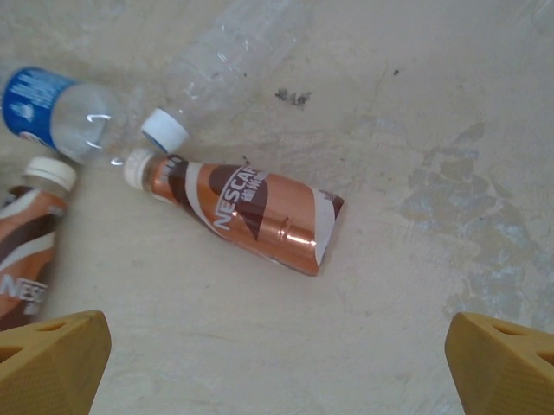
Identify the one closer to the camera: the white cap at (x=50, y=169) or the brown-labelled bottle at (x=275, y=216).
I'd say the brown-labelled bottle.
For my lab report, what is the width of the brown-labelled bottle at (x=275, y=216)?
Roughly 48 millimeters.
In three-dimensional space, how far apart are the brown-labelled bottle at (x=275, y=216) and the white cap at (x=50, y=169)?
roughly 177 millimeters
